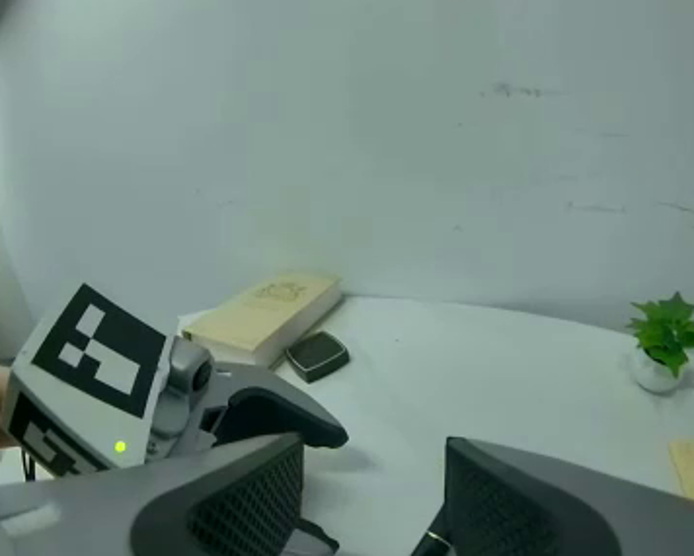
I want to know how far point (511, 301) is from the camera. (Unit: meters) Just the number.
0.420
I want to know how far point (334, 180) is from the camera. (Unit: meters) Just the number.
0.462
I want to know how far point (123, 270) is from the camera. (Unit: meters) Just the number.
0.841
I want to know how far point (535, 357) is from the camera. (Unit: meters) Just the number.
0.314
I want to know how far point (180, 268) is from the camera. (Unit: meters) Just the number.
0.706
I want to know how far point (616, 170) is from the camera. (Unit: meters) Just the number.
0.293
